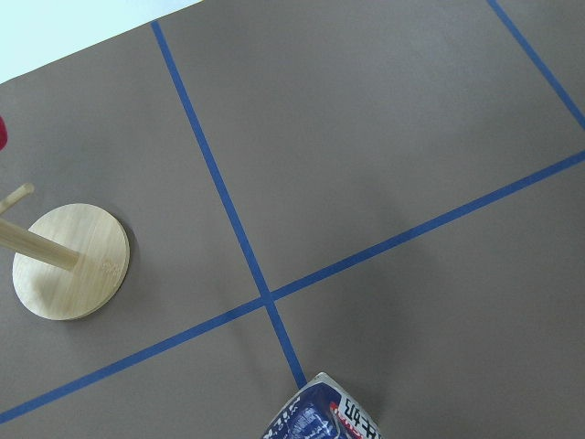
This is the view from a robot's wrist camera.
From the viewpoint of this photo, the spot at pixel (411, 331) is 41.7 centimetres away.
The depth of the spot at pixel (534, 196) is 44.8 centimetres.
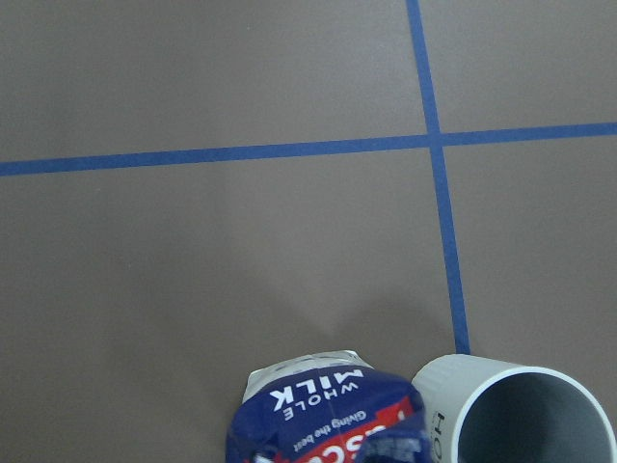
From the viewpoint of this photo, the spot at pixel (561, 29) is 35.3 centimetres away.
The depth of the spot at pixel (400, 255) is 31.8 centimetres.
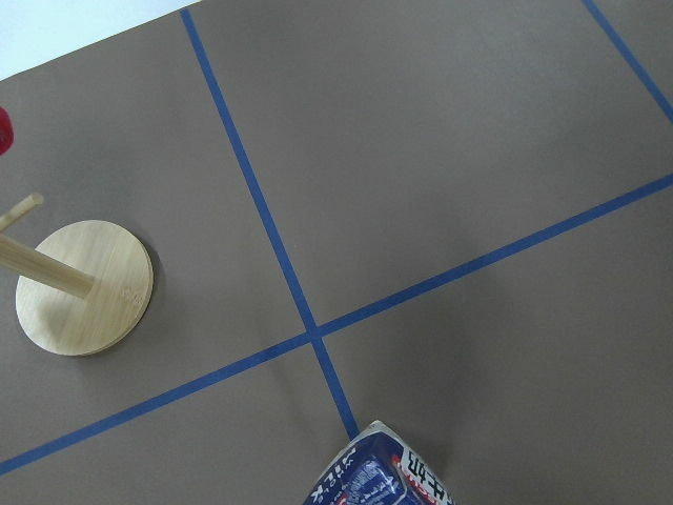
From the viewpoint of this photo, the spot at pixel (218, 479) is 40.2 centimetres away.
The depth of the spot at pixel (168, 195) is 48.1 centimetres.
